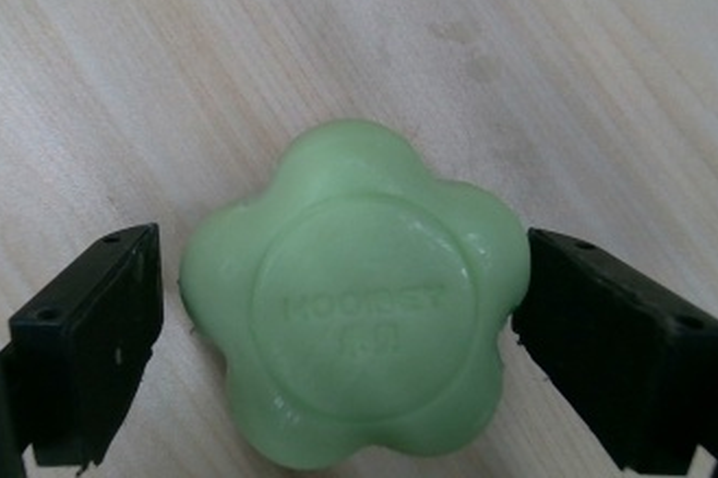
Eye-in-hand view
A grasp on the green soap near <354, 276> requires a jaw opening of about 6 centimeters.
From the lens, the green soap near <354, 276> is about 8 centimeters away.
